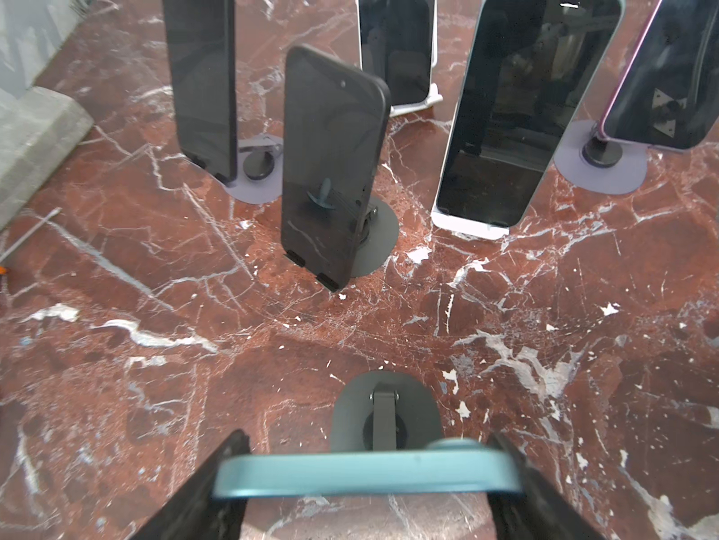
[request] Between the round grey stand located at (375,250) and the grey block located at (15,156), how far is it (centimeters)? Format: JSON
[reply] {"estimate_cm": 39.2}
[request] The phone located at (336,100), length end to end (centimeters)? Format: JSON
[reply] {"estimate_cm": 15.1}
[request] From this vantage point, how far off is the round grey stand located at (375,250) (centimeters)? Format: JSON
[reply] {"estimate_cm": 28.2}
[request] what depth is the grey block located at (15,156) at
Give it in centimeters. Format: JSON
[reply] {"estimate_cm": 32.1}
